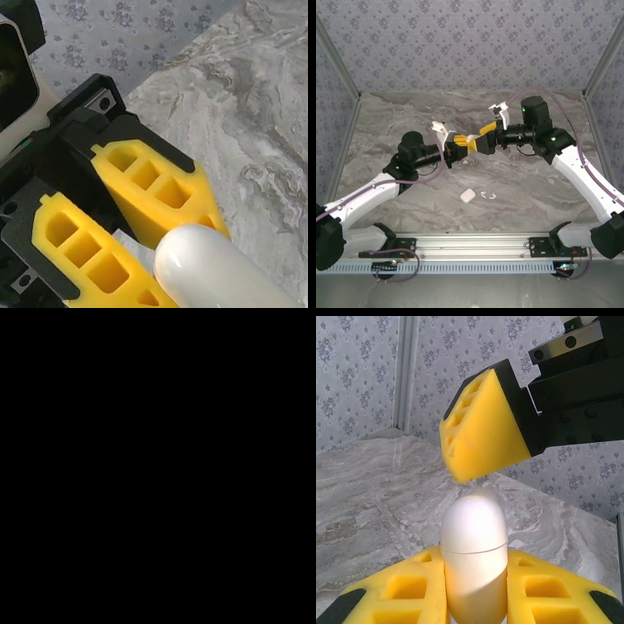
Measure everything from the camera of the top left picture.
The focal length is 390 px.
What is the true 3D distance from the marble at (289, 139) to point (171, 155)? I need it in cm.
37.1 centimeters
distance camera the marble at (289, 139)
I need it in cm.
48.3 centimeters
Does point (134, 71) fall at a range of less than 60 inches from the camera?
yes
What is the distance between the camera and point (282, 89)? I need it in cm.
53.3 centimeters
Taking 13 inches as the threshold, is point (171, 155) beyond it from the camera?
no
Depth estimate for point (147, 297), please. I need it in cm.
12.1 centimeters
